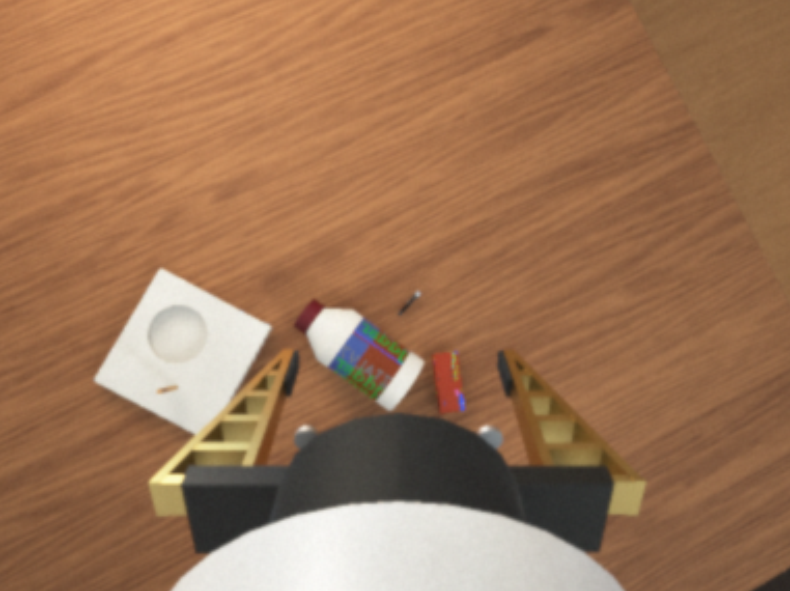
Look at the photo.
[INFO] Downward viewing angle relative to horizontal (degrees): 84
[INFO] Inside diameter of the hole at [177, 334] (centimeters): 5.1
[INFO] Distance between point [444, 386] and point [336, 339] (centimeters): 11.2
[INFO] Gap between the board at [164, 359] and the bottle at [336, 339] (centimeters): 2.4
